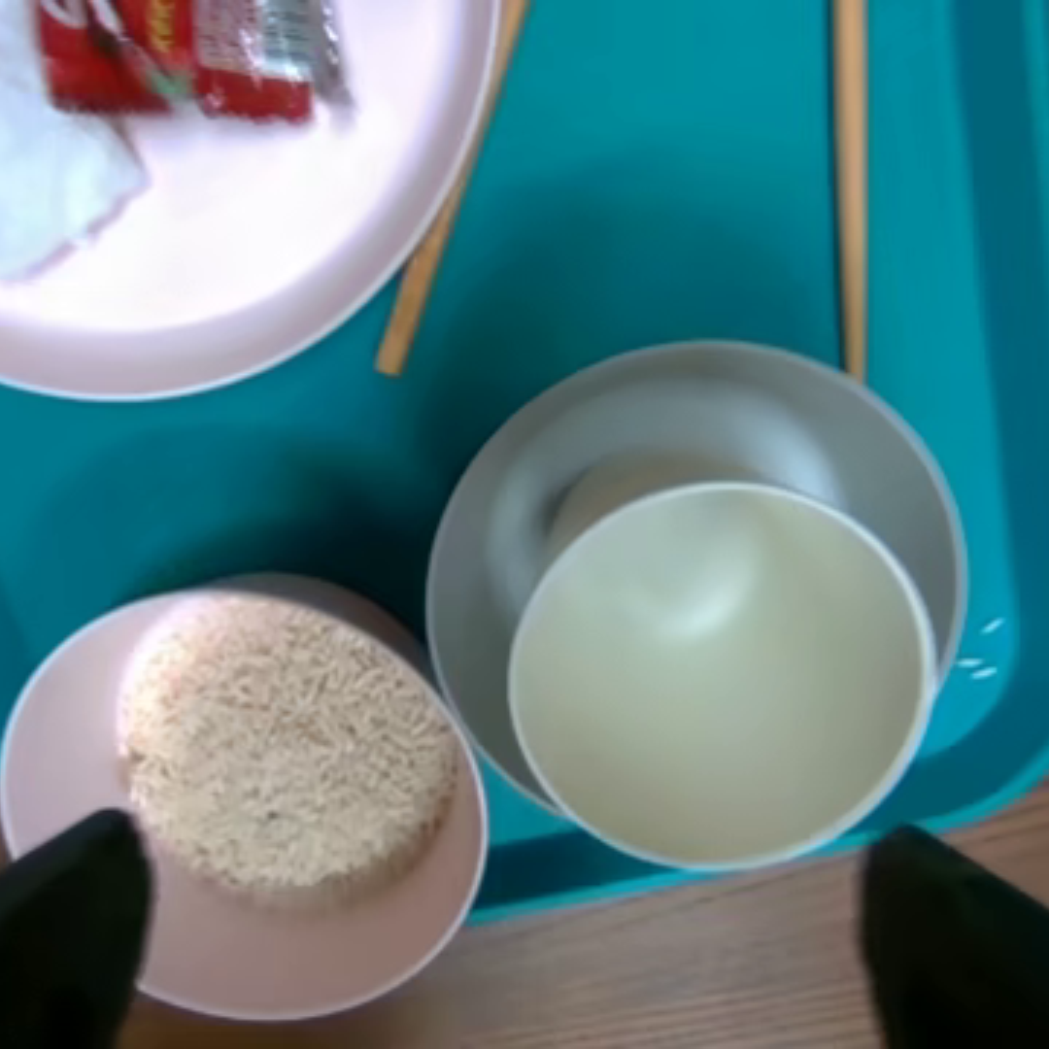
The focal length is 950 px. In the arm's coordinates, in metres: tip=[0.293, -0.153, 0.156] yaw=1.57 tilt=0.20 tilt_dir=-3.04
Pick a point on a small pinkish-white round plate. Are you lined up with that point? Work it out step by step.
Small pinkish-white round plate: at (269, 228)
Going straight down, the gripper lands at: (517, 535)
Gap right in the image ≈ -0.062 m
Gap up in the image ≈ 0.067 m
Image right, in the arm's axes = (cos(yaw), sin(yaw)) = (cos(1.57), sin(1.57)) = (0.001, 1.000)
Image up, in the arm's axes = (-sin(yaw), cos(yaw)) = (-1.000, 0.001)
Move = gap right * image right + gap up * image up = -0.062 * (0.001, 1.000) + 0.067 * (-1.000, 0.001) = (-0.067, -0.062) m
New position = tip + move = (0.293, -0.153) + (-0.067, -0.062) = (0.226, -0.215) m
Length of the move = sqrt((-0.067)^2 + (-0.062)^2) = 0.091 m
Lined up (within 0.02 m)? 0.091 >= 0.02, so no
